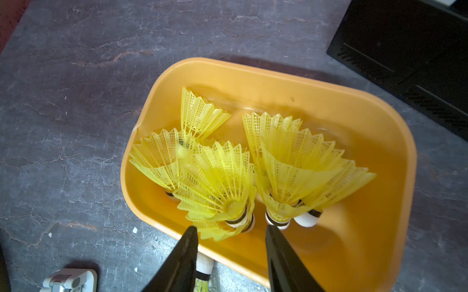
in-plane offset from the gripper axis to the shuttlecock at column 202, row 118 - Left by 3 centimeters, then up by 3 centimeters.
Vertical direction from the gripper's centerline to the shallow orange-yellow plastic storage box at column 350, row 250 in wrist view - Down.
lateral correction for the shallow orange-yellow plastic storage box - Right.
